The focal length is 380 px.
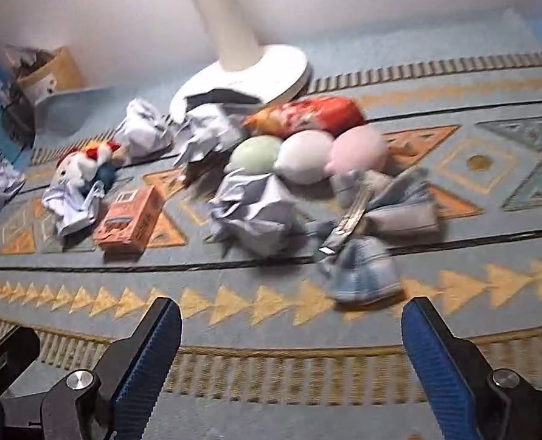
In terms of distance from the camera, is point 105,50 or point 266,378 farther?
point 105,50

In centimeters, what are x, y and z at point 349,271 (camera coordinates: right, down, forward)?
(4.2, 2.8, 19.7)

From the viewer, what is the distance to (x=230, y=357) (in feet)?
0.65

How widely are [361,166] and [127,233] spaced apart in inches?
6.83

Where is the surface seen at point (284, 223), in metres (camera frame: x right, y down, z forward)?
(0.008, 0.002, 0.222)

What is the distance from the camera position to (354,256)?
20.0 cm

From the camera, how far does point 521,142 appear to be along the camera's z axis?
0.721 feet

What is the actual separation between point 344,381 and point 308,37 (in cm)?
38.8

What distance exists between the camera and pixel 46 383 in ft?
0.73

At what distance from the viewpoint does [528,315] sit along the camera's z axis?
0.15m

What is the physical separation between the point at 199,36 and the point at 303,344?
40.7 centimetres

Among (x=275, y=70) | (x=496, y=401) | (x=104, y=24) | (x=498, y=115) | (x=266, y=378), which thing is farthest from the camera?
(x=104, y=24)

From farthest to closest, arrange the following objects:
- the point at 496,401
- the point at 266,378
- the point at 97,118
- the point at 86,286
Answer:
1. the point at 97,118
2. the point at 86,286
3. the point at 266,378
4. the point at 496,401

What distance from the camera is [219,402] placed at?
180 mm

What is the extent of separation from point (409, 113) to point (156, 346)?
26.0 centimetres

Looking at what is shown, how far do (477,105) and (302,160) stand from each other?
0.15 metres

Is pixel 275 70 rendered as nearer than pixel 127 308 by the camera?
No

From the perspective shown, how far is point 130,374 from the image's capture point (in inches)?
3.11

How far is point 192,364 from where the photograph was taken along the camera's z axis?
20.1 centimetres

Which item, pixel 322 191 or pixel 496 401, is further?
pixel 322 191

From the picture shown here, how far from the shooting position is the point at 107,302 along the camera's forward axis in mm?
255

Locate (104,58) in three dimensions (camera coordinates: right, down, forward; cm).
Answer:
(-24.7, -23.5, 47.7)

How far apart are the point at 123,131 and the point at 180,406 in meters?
0.26
